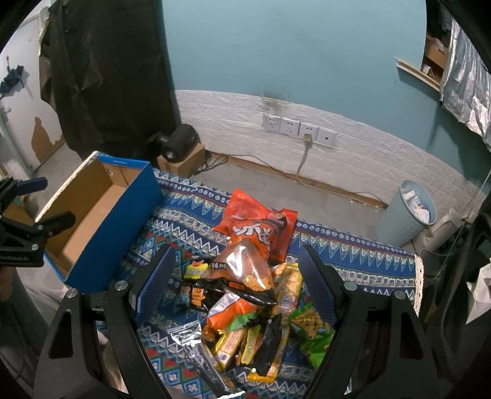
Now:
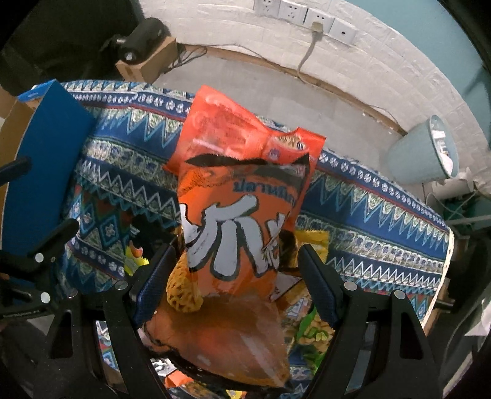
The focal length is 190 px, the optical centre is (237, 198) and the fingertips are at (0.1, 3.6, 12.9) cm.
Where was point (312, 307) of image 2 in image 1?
[300, 305]
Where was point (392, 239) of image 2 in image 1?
[355, 267]
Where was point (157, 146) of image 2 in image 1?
[209, 218]
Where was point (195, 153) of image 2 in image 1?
[232, 222]
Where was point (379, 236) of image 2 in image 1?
[343, 266]
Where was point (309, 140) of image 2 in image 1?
[289, 214]
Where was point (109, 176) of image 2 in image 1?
[179, 229]
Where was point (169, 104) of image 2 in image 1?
[217, 196]
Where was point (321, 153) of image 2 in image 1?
[297, 222]
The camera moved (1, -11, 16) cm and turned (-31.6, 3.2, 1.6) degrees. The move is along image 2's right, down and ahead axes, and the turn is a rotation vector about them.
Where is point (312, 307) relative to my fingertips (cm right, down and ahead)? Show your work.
Match in image 1: (300, 305)
Lens distortion: significant, but it mostly cancels in the depth
Without the rotation = (300, 305) rotated by (31.6, -3.2, -1.6) degrees = (282, 189)
Parallax in y = 189 - 307 = -118 px
Pixels from centre = 189 - 198 = -9 px
Depth = (focal length * move down - pixels from centre * move ahead) / parallax = (190 * (-11) - (-9) * 16) / (-118) = (-2090 - (-144)) / (-118) = -1946 / (-118) = 16.5 cm
Right of the camera ≈ 7.9 cm
Down from the camera ≈ 11.4 cm
Offset = (right, down, depth) - fingertips = (7.9, 11.4, 16.5) - (0.1, 3.6, 12.9) = (7.8, 7.8, 3.6) cm
Would the fingertips close on that exact spot? no
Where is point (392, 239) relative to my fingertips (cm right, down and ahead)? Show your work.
Match in image 1: (355, 267)
Lens distortion: too large to triangulate
Estimated depth ≈ 19.1 cm
Right of the camera ≈ 21.1 cm
Down from the camera ≈ 5.6 cm
Offset = (right, down, depth) - fingertips = (21.1, 5.6, 19.1) - (0.1, 3.6, 12.9) = (21.0, 2.0, 6.2) cm
Would the fingertips close on that exact spot? no
